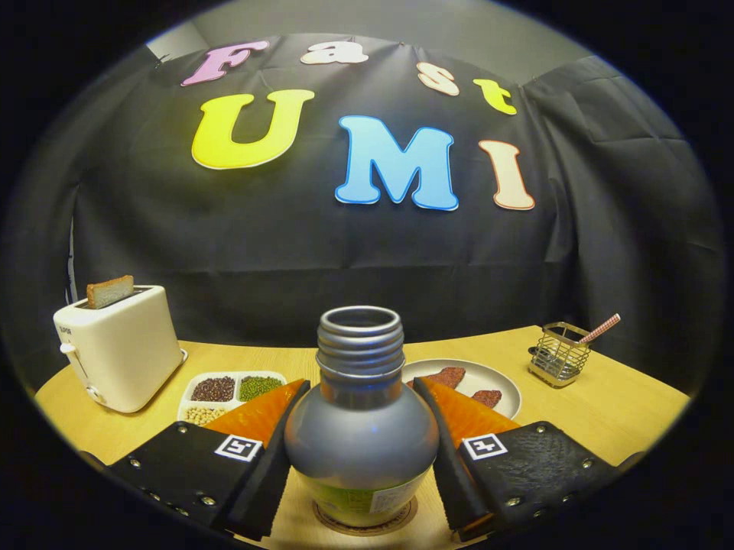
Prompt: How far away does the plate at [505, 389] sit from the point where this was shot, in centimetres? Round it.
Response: Its depth is about 26 cm.

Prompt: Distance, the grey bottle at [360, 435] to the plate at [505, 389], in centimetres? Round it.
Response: My estimate is 29 cm.

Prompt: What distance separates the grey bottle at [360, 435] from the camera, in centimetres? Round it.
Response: Maybe 7 cm.

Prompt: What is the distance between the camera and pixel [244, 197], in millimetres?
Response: About 470 mm.

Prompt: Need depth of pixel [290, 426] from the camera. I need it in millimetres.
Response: The depth is 80 mm.

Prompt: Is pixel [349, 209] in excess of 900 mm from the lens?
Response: nope

